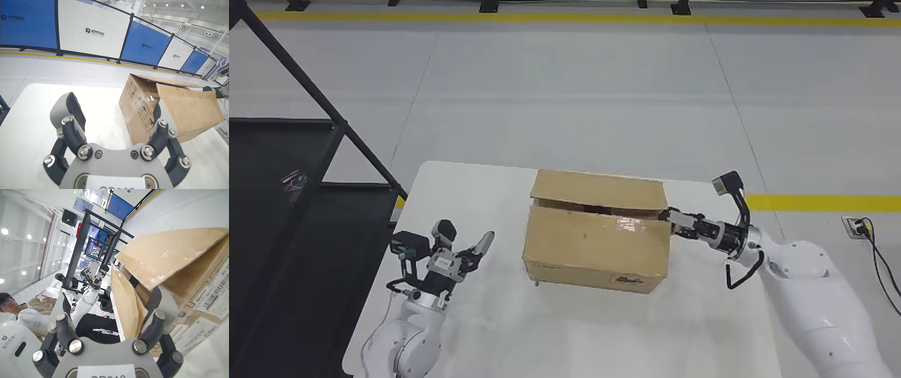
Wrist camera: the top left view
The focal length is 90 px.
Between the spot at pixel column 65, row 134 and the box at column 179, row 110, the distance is 0.26 meters.
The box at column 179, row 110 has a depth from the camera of 0.22 meters.
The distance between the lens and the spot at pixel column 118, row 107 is 0.41 meters.
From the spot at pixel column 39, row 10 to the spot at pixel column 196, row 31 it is 6.32 meters.
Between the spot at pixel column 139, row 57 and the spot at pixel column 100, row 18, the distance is 1.47 meters.
